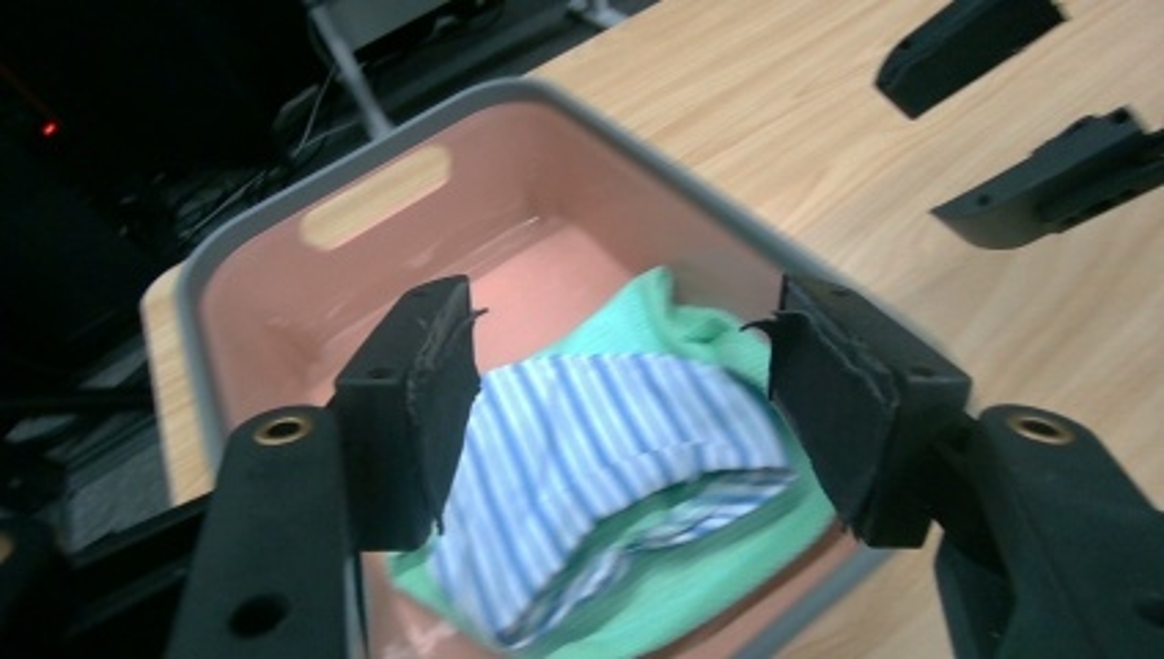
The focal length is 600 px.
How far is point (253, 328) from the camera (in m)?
0.287
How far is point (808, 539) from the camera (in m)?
0.214
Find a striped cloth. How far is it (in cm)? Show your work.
Location: (599, 432)
Edges: (435, 552), (730, 376)
Size in the image = √((730 − 435)² + (552 − 376)²) = 344 px
Real size ≈ 13.1 cm
Distance from the camera = focal length × real size / size in the image = 600 × 13.1 / 344 = 22.8 cm
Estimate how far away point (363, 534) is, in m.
0.082
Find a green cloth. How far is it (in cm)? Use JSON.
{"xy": [690, 580], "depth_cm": 21.3}
